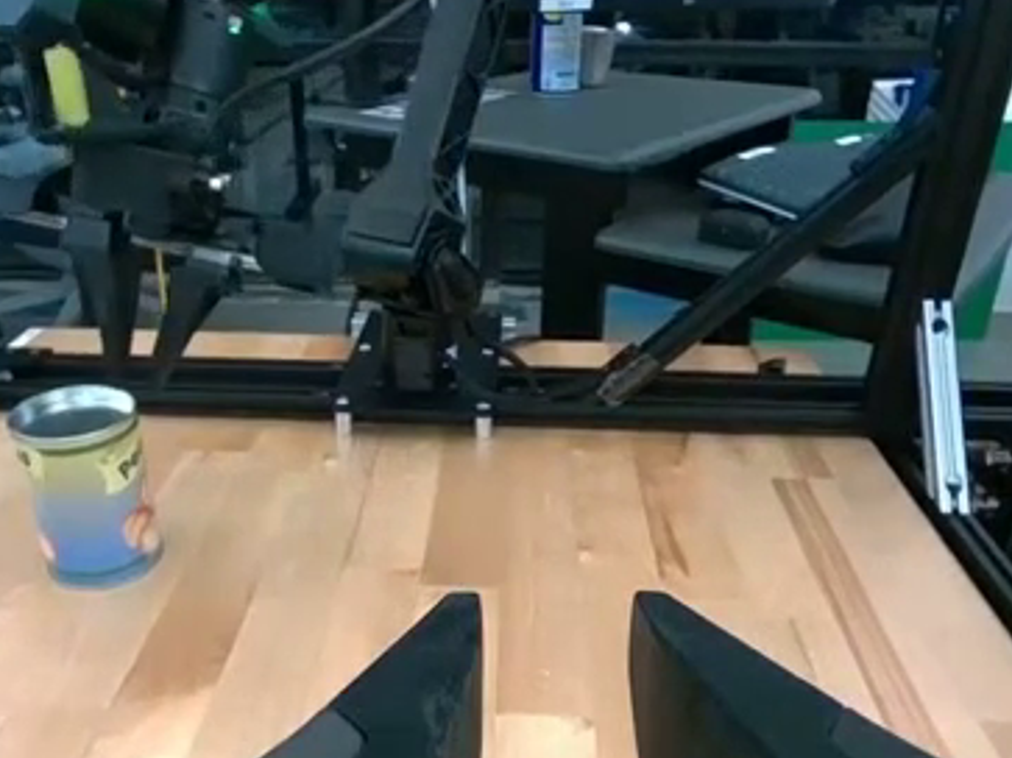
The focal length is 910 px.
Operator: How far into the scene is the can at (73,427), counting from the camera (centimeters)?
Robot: 49.3cm
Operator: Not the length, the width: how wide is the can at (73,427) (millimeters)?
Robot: 60mm
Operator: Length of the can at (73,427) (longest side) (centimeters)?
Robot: 11.7cm
